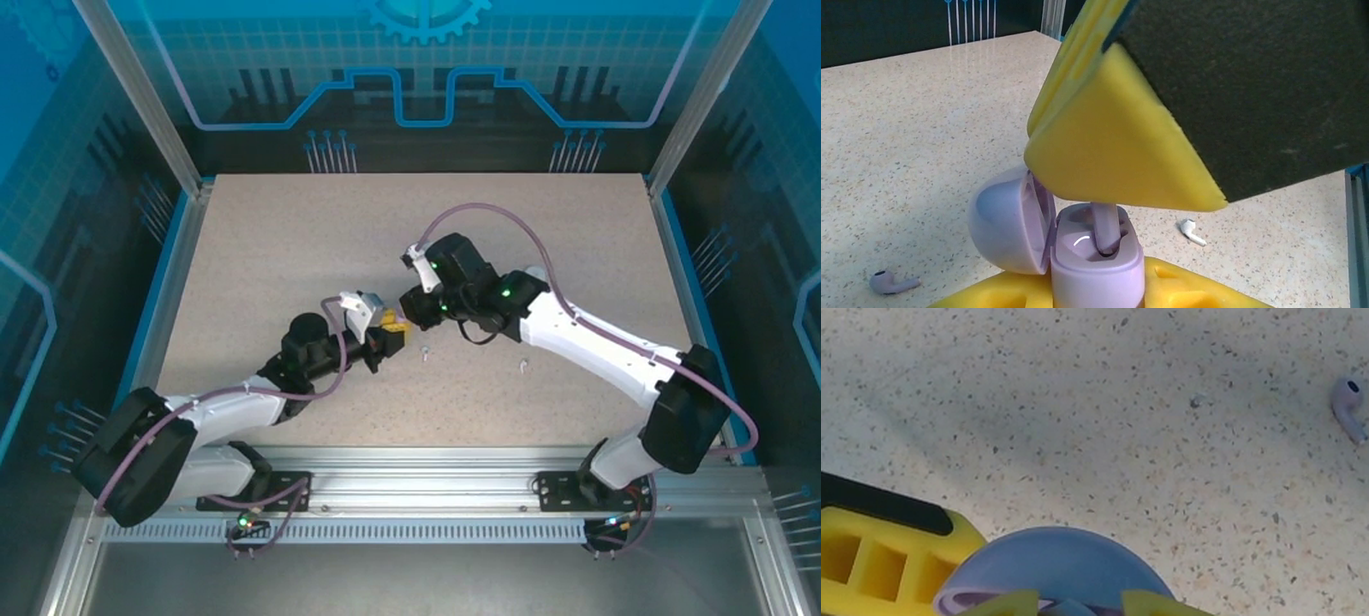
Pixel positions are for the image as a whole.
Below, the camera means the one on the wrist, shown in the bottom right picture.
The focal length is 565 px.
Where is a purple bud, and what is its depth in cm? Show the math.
Pixel: (1349, 406)
Edge pixels: (1344, 377), (1349, 437)
Apparent span = sqrt((1349 - 1344)^2 + (437 - 377)^2) = 60 px
Actual span ≈ 3.0 cm
Distance = focal length * actual span / apparent span = 565 * 3.0 / 60 = 28.2 cm
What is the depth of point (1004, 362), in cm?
34.2
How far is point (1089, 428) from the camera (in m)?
0.315
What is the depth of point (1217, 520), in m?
0.283
